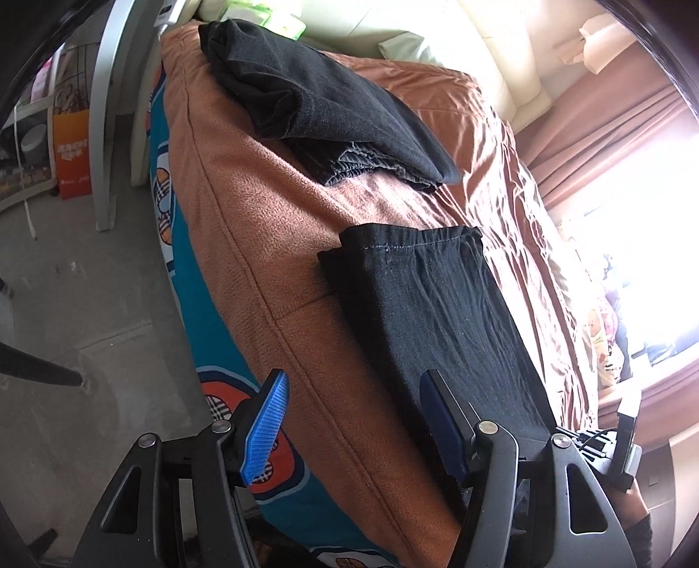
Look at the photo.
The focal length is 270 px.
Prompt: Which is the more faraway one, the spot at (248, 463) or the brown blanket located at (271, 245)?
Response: brown blanket located at (271, 245)

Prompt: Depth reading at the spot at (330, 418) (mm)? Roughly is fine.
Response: 128

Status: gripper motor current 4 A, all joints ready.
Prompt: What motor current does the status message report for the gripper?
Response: The reported gripper motor current is 4 A.

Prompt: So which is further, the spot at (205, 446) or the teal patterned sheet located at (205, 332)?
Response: teal patterned sheet located at (205, 332)

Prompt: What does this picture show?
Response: A gripper with blue-padded fingers is in front of a bed with a brown blanket, on which dark folded fabric items are lying.

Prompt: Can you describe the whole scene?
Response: Two dark pieces of folded fabric lie on a brown blanket covering a bed, with a teal patterned sheet hanging below it. A black gripper with blue pads is in the foreground, and part of another device held by a hand is visible at the right. Bright light comes in beside brownish-pink curtains on the right, and a grey floor is on the left.

